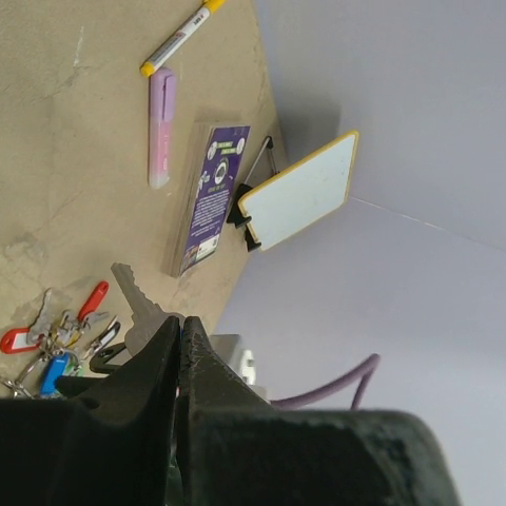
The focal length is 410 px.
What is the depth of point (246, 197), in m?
0.62
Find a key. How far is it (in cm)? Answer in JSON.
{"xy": [150, 316], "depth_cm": 15.2}
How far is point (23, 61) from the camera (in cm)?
25.1
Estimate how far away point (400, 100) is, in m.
0.54
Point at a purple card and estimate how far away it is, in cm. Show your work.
Location: (225, 148)
Opposite edges: (193, 264), (231, 126)
Span in pixels = √((231 − 193)² + (264 − 126)²) = 143 px
Actual span ≈ 19.3 cm
Depth = focal length × actual span ÷ span in pixels = 410 × 19.3 ÷ 143 = 55.3 cm
